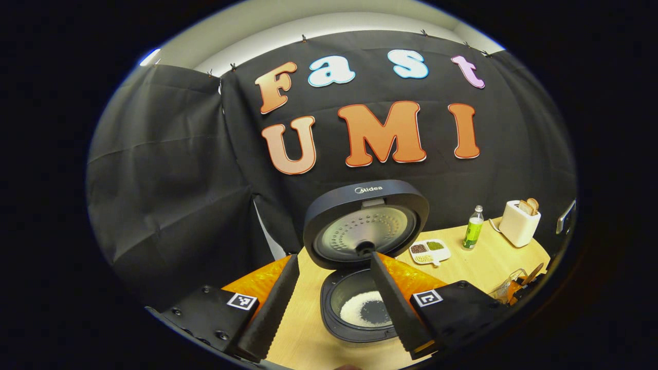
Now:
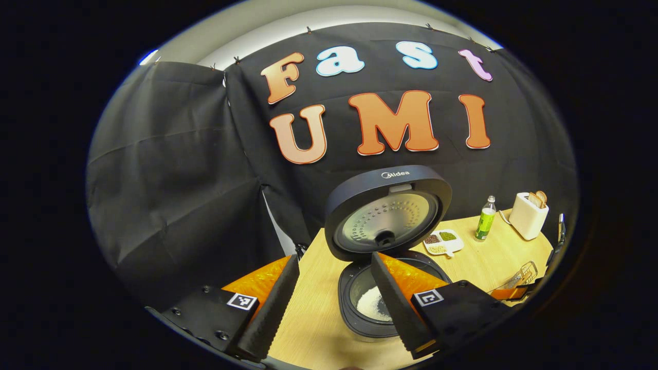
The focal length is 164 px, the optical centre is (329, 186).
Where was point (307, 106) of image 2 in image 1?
[298, 117]
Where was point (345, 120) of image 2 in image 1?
[334, 132]
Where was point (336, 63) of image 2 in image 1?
[327, 74]
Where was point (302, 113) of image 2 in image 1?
[293, 124]
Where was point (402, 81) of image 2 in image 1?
[392, 91]
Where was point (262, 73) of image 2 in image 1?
[256, 82]
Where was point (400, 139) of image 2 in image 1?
[388, 150]
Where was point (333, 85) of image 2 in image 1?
[324, 96]
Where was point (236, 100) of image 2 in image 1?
[230, 109]
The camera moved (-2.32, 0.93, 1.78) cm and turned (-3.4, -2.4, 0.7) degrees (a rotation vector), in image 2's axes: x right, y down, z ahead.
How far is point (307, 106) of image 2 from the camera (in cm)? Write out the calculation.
In image 1: (298, 117)
Lens distortion: too large to triangulate
Estimated depth ≈ 72.7 cm
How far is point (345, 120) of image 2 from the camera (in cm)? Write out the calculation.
In image 1: (334, 132)
Lens distortion: too large to triangulate
Estimated depth ≈ 68.8 cm
